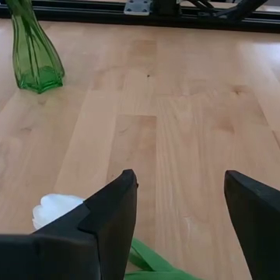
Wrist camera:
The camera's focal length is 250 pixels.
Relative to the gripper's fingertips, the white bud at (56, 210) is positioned 3.0 inches left, 1.6 inches down and 1.6 inches forward.
